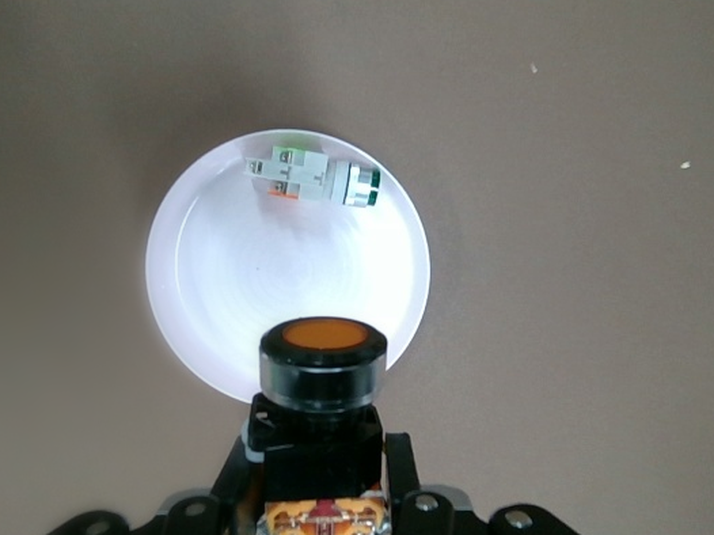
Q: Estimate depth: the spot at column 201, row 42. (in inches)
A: Maybe 13.2 inches.
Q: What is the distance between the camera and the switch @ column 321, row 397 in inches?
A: I'd say 5.1 inches.
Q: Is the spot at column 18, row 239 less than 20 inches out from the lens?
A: yes
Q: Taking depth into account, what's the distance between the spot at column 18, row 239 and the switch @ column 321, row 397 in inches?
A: Best guess: 12.2 inches.
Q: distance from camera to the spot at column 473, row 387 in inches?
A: Its depth is about 15.0 inches.
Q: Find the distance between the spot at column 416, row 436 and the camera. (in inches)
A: 15.1 inches.
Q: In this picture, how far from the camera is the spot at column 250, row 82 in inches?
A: 13.4 inches.
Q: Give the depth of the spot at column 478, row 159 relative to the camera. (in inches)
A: The spot at column 478, row 159 sits about 14.0 inches away.
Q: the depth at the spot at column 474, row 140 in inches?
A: About 14.0 inches from the camera.
